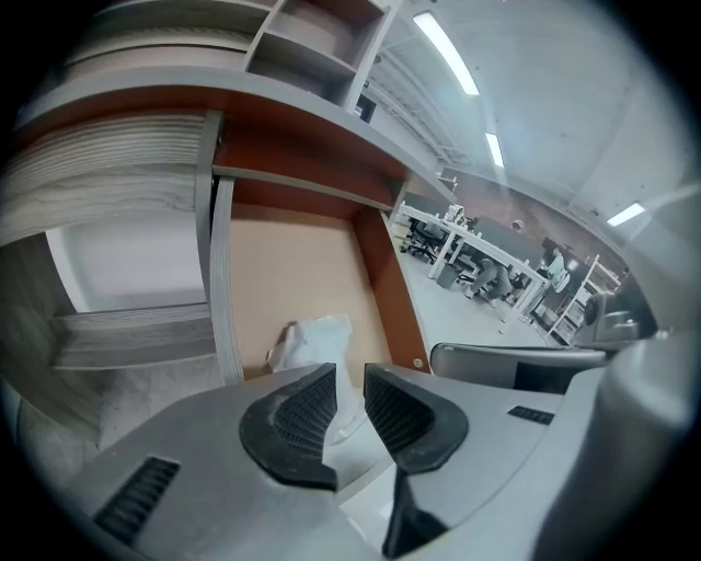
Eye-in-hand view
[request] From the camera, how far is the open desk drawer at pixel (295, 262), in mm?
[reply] 188
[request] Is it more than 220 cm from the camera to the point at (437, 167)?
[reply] Yes.
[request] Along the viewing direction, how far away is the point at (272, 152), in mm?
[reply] 116
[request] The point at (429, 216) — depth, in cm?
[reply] 209.3
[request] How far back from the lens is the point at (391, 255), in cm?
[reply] 21.5
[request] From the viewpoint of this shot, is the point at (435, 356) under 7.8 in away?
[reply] Yes.
